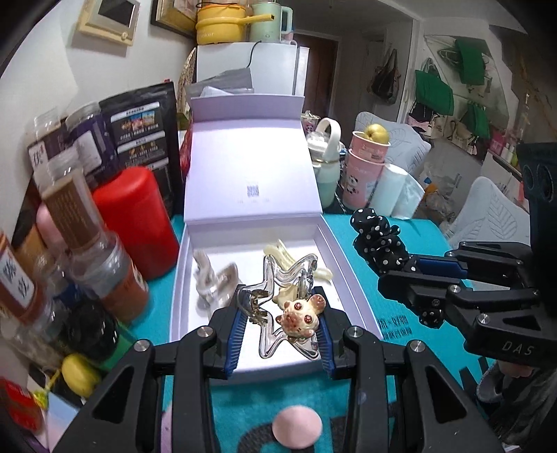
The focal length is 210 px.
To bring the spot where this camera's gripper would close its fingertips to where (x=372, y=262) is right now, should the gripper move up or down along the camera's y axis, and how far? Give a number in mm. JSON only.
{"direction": "up", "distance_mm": 18}

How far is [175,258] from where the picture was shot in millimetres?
310

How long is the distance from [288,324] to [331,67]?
3.985 meters

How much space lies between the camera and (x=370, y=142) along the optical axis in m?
0.366

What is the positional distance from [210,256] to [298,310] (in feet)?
0.892

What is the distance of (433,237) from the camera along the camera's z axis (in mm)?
411

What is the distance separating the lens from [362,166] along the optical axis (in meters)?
0.408

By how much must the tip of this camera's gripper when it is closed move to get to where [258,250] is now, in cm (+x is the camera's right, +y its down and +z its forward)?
(-3.1, -1.1, 22.2)

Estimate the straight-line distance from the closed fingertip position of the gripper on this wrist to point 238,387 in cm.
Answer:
15.5

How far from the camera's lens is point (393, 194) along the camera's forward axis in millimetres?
427

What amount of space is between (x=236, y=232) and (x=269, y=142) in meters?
0.179

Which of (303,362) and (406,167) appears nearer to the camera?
(303,362)

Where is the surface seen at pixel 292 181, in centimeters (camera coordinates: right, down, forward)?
(2.6, -9.2, 35.4)

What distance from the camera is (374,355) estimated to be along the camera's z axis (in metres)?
0.062

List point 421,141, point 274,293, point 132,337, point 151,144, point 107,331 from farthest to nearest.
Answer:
point 421,141
point 151,144
point 132,337
point 107,331
point 274,293

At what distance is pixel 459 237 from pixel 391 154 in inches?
14.60

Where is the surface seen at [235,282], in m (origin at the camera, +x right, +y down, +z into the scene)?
(-0.053, 0.058, 0.260)

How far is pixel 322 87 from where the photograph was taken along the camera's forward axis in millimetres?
2969

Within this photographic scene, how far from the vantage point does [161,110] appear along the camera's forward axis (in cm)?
27.1

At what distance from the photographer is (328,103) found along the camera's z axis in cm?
315.0

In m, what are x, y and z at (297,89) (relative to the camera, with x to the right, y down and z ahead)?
(0.095, -0.684, 0.824)

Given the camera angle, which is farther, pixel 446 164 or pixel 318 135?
pixel 446 164

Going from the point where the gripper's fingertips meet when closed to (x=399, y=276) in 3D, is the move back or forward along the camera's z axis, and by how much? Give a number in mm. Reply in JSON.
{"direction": "back", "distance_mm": 23}

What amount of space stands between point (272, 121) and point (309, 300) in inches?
15.64

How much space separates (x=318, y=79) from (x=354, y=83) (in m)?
0.923

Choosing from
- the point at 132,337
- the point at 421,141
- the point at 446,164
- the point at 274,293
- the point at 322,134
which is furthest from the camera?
the point at 446,164

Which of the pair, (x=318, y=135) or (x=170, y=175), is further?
(x=318, y=135)
